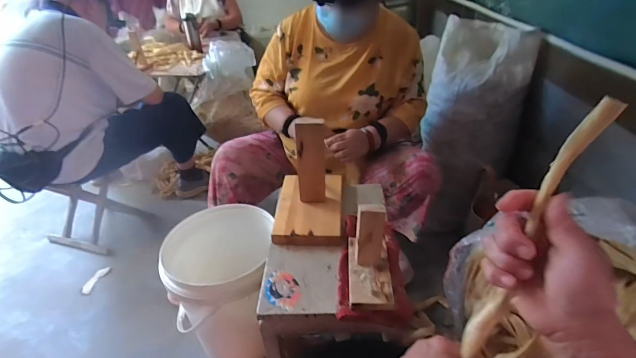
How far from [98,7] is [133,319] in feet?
3.637

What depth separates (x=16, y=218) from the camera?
151.1cm

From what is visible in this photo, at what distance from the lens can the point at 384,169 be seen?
3.060 feet

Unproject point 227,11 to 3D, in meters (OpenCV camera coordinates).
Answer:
(-0.566, -1.057, 2.210)

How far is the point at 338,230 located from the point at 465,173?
559mm

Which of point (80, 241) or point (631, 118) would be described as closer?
point (631, 118)

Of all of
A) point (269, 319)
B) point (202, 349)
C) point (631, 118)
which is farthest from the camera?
point (202, 349)

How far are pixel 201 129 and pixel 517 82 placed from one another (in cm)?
118.6

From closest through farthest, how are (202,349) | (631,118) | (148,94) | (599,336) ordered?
(599,336)
(631,118)
(202,349)
(148,94)

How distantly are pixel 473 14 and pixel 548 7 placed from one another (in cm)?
44.8

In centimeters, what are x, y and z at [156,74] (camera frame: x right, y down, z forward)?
(-74.7, -48.6, 162.4)

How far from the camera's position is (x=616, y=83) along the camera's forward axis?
0.658 metres

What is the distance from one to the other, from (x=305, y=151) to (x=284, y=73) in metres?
0.424

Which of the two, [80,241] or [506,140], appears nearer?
[506,140]

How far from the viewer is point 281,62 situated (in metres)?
1.009

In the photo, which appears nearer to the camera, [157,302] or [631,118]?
[631,118]

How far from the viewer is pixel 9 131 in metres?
1.079

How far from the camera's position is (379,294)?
55.8 cm

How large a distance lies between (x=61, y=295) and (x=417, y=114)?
125.8cm

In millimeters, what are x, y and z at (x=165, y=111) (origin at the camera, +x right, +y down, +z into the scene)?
(-588, -260, 1350)

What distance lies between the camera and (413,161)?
871mm

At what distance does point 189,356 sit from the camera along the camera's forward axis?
92.5 cm

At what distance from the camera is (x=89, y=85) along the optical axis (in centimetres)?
117.1
